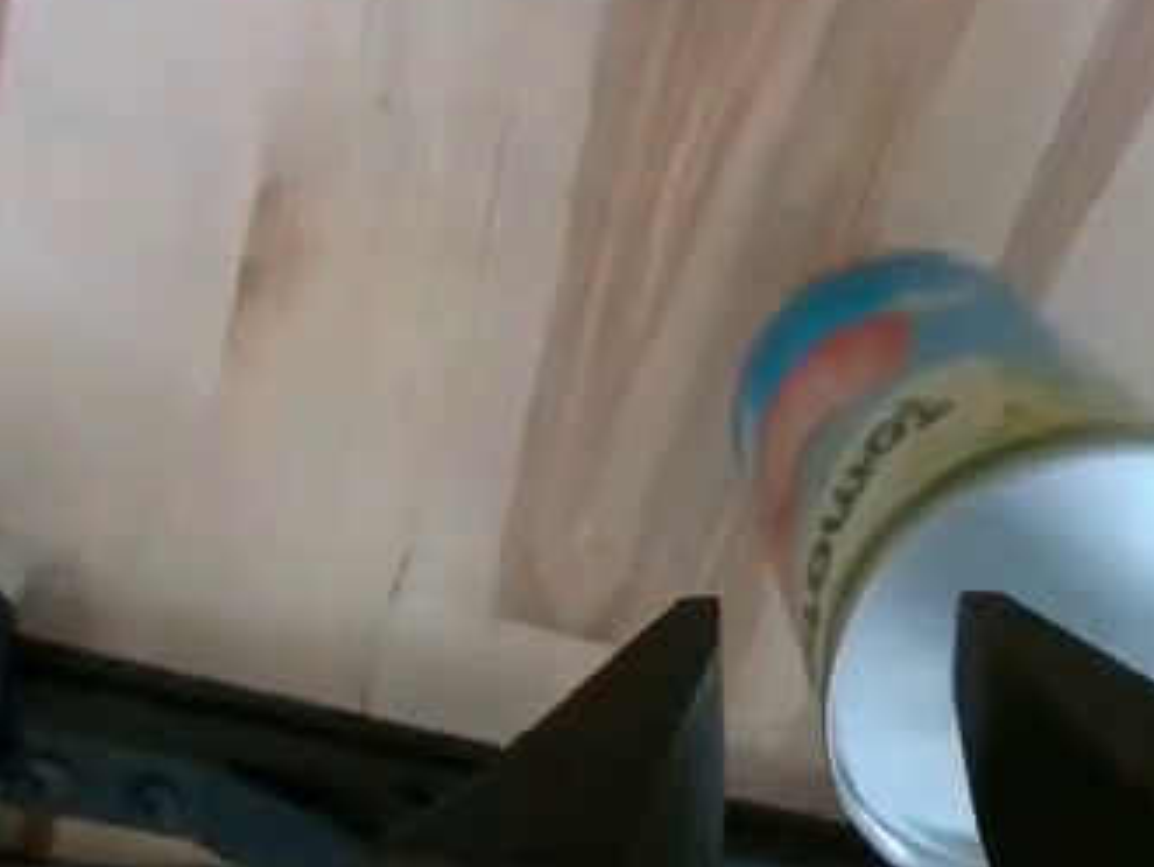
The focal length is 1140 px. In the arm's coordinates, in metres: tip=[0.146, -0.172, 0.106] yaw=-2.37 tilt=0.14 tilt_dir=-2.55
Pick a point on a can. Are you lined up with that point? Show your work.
Can: pixel (959, 466)
Going straight down, the gripper lands at: (704, 323)
Offset right in the image ≈ 0.023 m
Offset up in the image ≈ 0.005 m, ignoring height (the point only appears below the landing spot because of the viewpoint)
Image right, in the arm's axes = (cos(yaw), sin(yaw)) = (cos(-2.37), sin(-2.37)) = (-0.717, -0.697)
Image up, in the arm's axes = (-sin(yaw), cos(yaw)) = (0.697, -0.717)
Move = offset right × image right + offset up × image up = 0.023 × (-0.717, -0.697) + 0.005 × (0.697, -0.717) = (-0.013, -0.020) m
Goal = tip + move = (0.146, -0.172) + (-0.013, -0.020) = (0.133, -0.192) m
Length of the move = √((-0.013)² + (-0.020)²) = 0.024 m
Lined up (within 0.02 m)? 0.024 ≥ 0.02, so no
